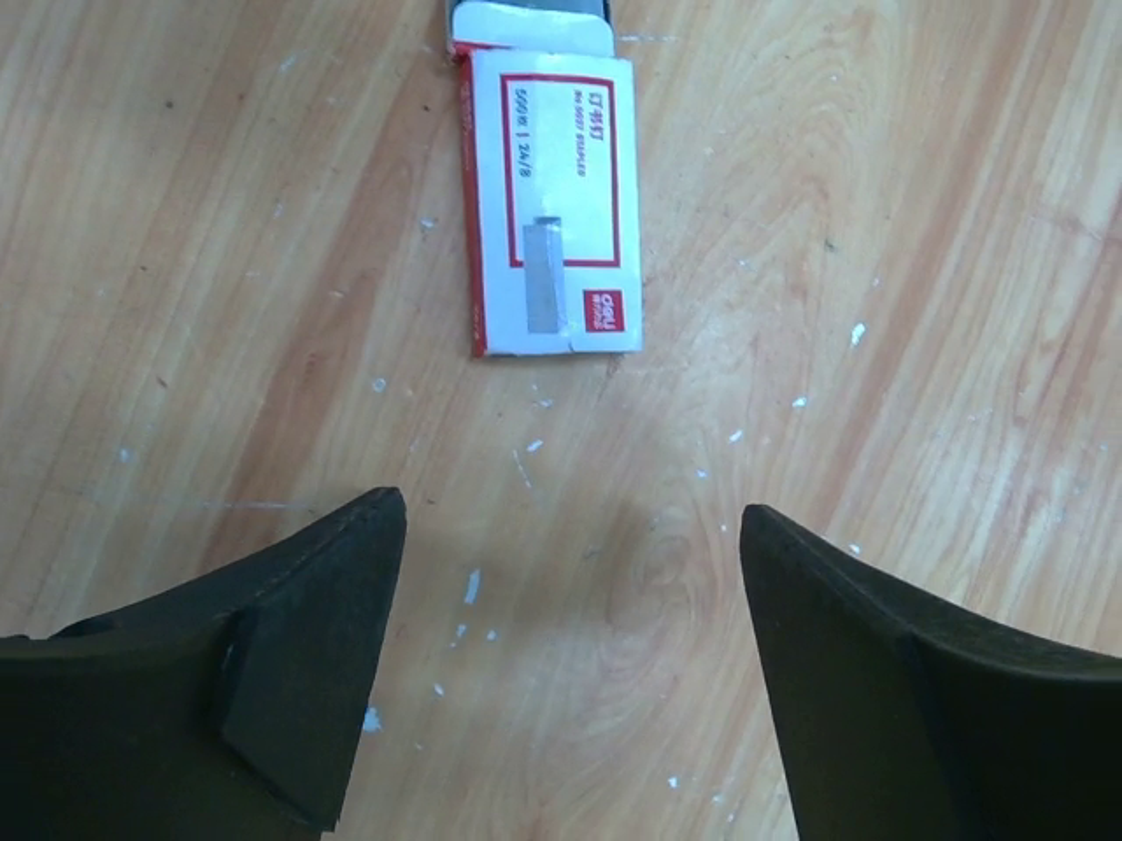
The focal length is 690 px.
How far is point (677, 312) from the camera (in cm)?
17.9
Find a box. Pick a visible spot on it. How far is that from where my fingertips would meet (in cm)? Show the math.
Where the fingertips would meet: at (568, 512), depth ~ 14.9 cm
Box: at (547, 91), depth ~ 15.4 cm
Ahead = object depth - fingertip depth = 15.4 - 14.9 = 0.5 cm
Right of the fingertips ~ -0.5 cm
Down from the fingertips ~ -9.4 cm
Straight-line distance = sqrt(ahead**2 + right**2 + down**2) = sqrt(0.5**2 + (-0.5)**2 + (-9.4)**2) = 9.4 cm
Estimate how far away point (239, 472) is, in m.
0.155
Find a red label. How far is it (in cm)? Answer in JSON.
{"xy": [602, 302], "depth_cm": 16.0}
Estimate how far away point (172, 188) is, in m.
0.149
